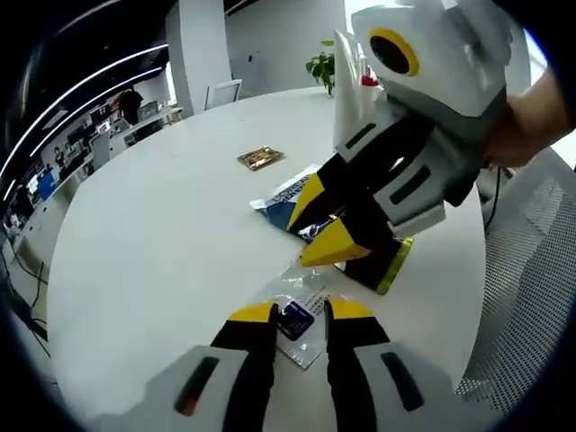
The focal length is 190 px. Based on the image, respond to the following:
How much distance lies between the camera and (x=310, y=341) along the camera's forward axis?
10.6cm

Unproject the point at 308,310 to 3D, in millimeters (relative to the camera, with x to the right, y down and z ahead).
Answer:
(11, 67, 123)

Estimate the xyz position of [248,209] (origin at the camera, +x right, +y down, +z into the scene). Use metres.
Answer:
(-0.049, -0.007, 0.210)

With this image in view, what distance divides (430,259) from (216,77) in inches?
122.54

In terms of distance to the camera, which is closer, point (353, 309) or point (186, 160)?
point (353, 309)

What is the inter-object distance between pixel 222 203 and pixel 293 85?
295.2 centimetres

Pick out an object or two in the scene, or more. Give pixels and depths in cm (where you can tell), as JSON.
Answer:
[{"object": "crinkly clear sachet", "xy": [301, 319]}, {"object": "dark packet", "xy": [382, 261], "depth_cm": 14.5}, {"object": "small gold foil square", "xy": [260, 158], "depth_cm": 29.8}, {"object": "round desk", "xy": [162, 234], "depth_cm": 18.8}]

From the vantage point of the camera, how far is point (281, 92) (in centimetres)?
114.5

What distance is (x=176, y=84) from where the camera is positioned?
6.393 ft

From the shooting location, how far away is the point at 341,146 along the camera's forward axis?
0.126m

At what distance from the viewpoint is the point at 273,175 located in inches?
10.13

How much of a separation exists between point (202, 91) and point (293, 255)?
291.3 centimetres

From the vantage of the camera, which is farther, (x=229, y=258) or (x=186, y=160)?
(x=186, y=160)

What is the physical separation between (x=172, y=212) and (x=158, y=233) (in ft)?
0.122

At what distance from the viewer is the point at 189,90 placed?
1900mm

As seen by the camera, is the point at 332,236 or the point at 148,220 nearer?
the point at 332,236

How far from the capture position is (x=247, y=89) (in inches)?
114.17

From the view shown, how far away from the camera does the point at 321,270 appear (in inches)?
5.79
